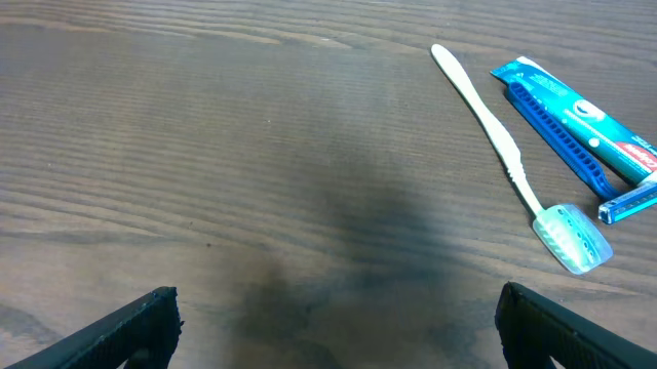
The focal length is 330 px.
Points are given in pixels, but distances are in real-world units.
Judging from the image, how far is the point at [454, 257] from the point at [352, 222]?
6 cm
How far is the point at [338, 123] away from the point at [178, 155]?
11 cm
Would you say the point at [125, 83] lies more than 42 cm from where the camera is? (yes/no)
no
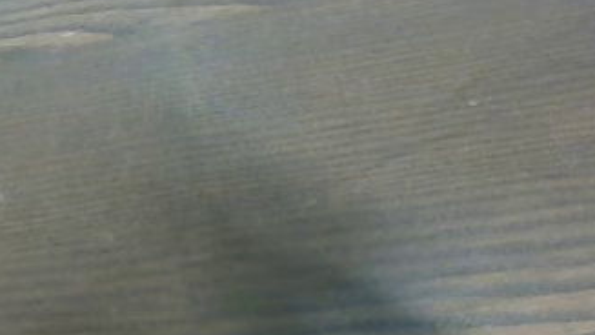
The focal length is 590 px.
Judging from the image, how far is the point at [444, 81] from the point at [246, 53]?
9 cm
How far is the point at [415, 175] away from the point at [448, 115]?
3 cm
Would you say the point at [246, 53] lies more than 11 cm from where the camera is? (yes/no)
yes
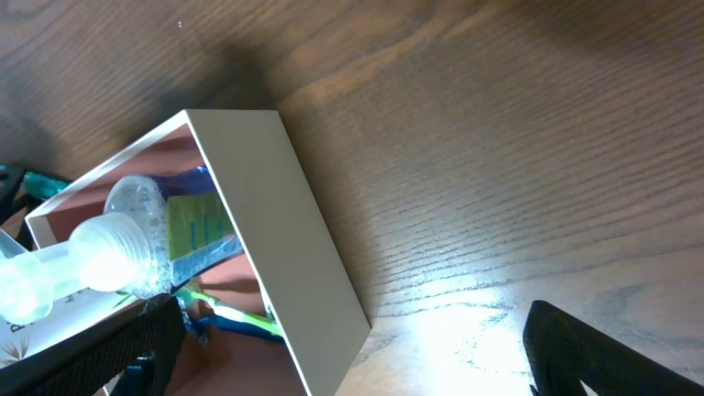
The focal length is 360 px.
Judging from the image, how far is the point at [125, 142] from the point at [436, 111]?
29 cm
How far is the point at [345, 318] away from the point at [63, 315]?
18 cm
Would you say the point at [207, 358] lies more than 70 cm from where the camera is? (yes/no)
no
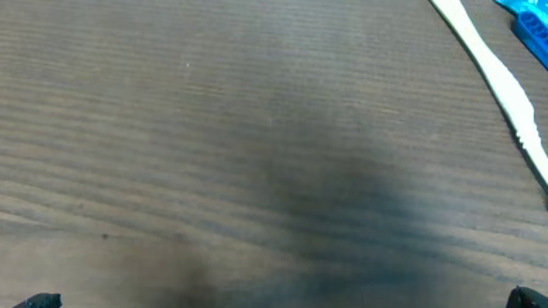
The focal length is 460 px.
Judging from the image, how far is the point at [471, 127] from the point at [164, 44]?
16 cm
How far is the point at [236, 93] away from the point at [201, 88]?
2 cm
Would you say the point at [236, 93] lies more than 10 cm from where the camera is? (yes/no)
yes
